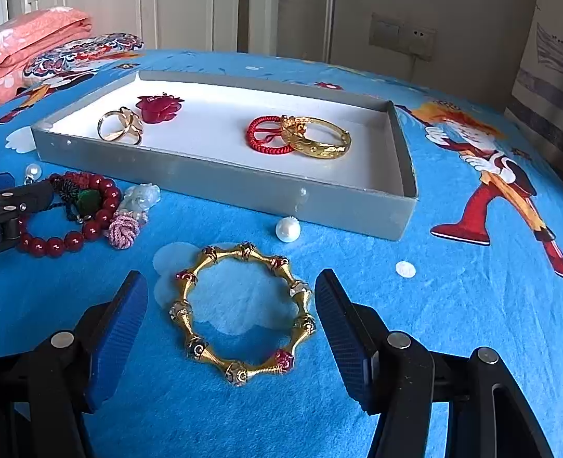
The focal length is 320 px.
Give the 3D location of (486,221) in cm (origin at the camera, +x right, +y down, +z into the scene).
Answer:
(16.2, -0.1, 21.5)

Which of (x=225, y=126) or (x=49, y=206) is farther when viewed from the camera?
(x=225, y=126)

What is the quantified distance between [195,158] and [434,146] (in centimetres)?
25.1

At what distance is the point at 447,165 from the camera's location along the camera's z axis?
0.275 metres

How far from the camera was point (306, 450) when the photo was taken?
100mm

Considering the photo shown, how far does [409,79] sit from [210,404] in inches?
34.14

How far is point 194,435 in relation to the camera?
0.098 metres

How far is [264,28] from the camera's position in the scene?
2.468ft

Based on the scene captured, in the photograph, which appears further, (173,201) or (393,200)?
(173,201)

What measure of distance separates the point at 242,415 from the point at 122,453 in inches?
1.91

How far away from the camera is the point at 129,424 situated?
0.096 meters

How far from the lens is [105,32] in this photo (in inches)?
37.82

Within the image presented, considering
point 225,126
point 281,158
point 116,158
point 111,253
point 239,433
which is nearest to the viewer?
point 239,433

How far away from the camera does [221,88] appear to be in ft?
1.031

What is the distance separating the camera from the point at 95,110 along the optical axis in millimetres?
268

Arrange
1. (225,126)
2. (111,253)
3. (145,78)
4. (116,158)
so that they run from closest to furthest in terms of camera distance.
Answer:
(111,253), (116,158), (225,126), (145,78)

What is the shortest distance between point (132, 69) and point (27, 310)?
0.436 meters

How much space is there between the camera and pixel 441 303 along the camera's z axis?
0.157 meters

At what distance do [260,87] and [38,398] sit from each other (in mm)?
323

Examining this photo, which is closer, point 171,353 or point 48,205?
point 171,353

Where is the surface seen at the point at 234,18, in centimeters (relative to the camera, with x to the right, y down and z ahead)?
(-11.9, -60.5, 78.0)

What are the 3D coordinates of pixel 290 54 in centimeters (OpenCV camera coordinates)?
(4.1, -49.6, 82.9)

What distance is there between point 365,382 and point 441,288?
11.5 cm
